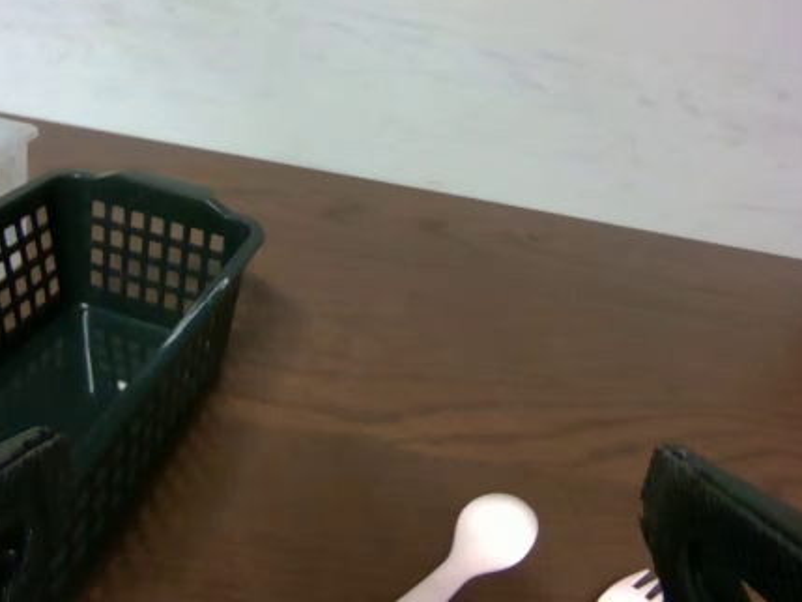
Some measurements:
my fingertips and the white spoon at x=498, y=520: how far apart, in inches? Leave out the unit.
8.8
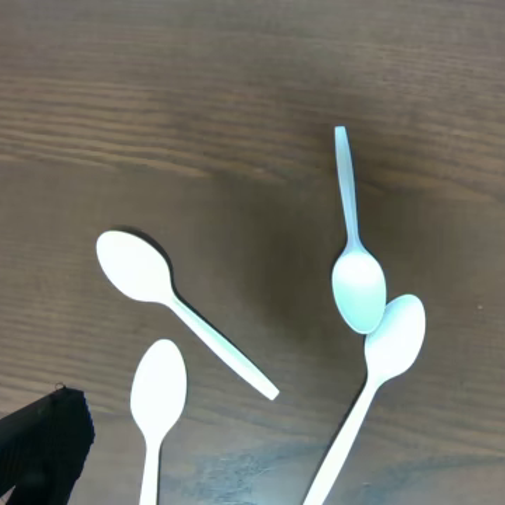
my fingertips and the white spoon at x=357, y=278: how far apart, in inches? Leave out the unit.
9.0
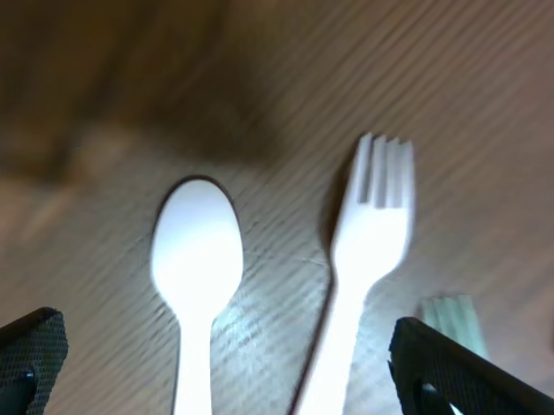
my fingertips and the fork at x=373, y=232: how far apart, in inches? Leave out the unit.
2.8
